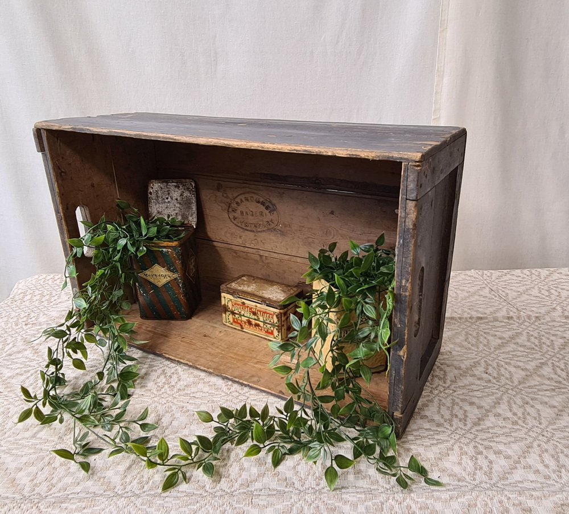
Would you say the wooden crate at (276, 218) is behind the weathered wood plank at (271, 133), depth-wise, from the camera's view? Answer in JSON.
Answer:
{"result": true}
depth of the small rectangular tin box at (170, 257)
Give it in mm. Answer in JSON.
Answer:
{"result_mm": 1195}
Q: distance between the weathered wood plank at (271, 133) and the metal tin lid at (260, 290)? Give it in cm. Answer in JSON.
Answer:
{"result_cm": 27.8}
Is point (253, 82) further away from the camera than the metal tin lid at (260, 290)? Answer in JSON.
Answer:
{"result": true}
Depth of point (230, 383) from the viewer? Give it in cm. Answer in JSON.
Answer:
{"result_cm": 109.9}
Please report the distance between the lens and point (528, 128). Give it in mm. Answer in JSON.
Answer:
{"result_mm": 1401}
